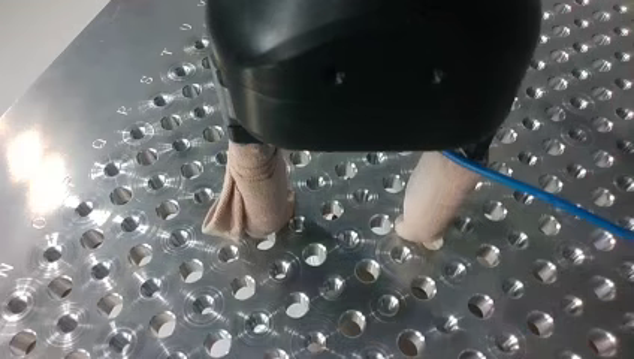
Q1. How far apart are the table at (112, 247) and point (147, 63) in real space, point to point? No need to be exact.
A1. About 10 cm.

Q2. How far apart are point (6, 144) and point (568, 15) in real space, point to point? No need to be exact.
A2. About 28 cm.

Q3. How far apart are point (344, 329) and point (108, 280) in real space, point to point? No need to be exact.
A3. About 9 cm.

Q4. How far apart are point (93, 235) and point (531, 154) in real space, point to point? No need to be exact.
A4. About 18 cm.

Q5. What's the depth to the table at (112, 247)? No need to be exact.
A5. About 17 cm.

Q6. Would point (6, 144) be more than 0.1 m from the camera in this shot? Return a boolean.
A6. True

